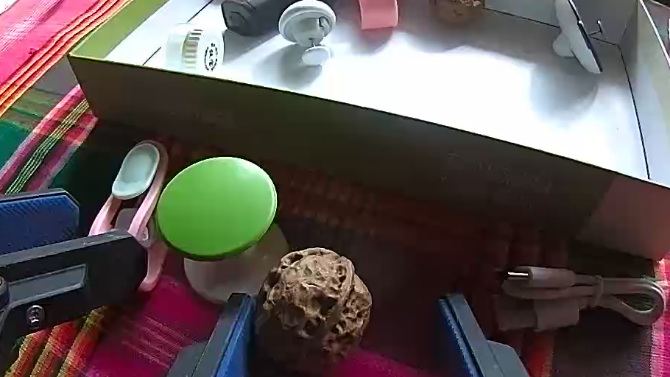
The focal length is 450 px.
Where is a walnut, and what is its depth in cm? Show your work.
Position in the image: (314, 304)
Edges: (289, 367), (335, 252)
Size in the image = √((335 - 289)² + (367 - 252)²) = 124 px
True size ≈ 3.1 cm
Depth = focal length × true size / size in the image = 450 × 3.1 / 124 = 11.2 cm
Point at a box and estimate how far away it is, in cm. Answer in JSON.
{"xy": [412, 125], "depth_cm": 12.7}
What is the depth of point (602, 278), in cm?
12.3
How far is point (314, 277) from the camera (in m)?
0.107
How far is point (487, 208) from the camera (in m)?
0.142
